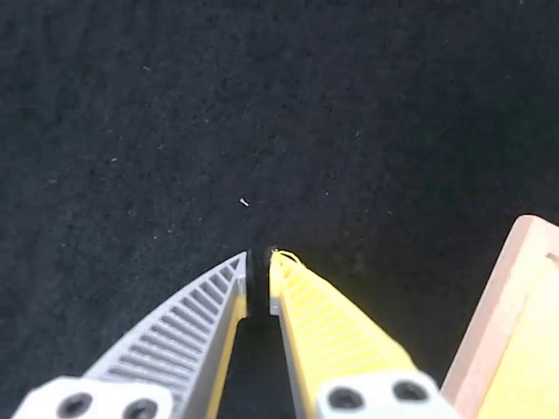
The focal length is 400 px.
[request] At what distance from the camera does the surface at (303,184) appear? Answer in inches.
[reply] 5.4in or so.
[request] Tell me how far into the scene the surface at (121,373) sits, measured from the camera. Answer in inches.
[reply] It's 3.1in away.
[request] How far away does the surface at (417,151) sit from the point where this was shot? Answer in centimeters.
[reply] Looks like 14.1cm.
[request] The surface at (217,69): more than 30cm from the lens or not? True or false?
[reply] False.
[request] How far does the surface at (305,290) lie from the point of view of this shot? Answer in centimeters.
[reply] Looks like 11.0cm.
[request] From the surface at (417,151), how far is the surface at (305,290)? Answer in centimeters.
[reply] Estimated: 6.8cm.
